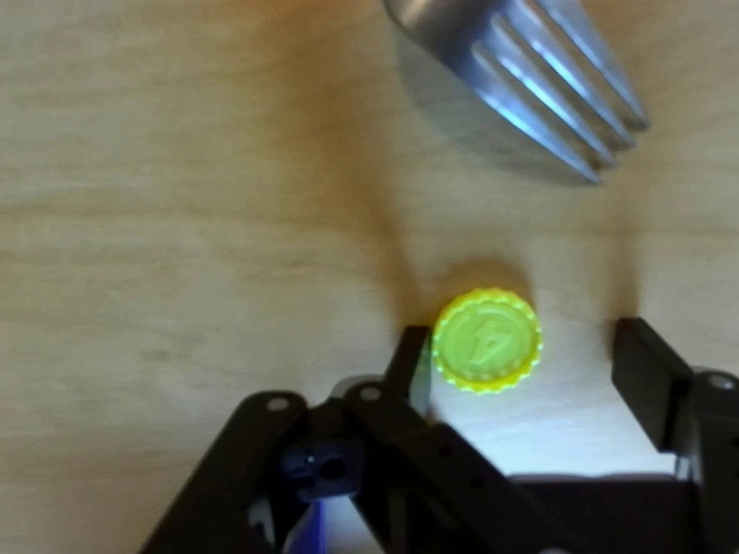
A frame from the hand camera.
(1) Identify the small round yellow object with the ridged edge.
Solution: It looks like a yellow plastic bottle cap or token with a raised design on it.
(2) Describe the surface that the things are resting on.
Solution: They are on a light-coloured surface with a wood grain.
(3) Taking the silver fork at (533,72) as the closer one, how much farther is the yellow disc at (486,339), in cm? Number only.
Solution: 3.5
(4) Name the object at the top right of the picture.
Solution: It is a metal fork.
